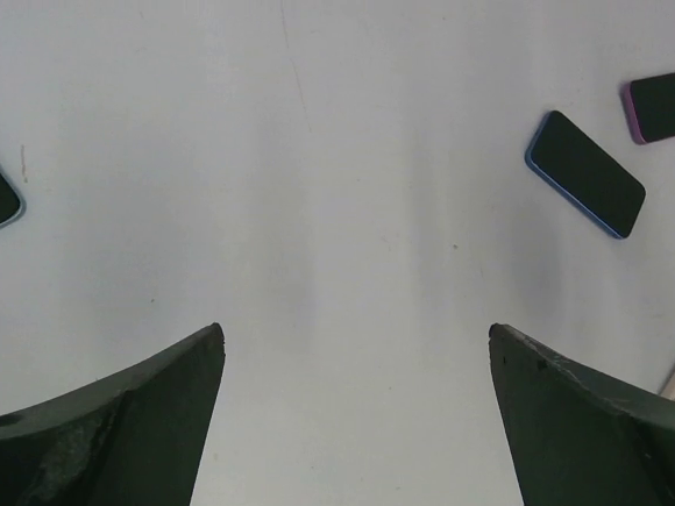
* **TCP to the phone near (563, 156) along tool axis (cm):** 30
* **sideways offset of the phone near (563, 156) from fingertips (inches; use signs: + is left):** -8
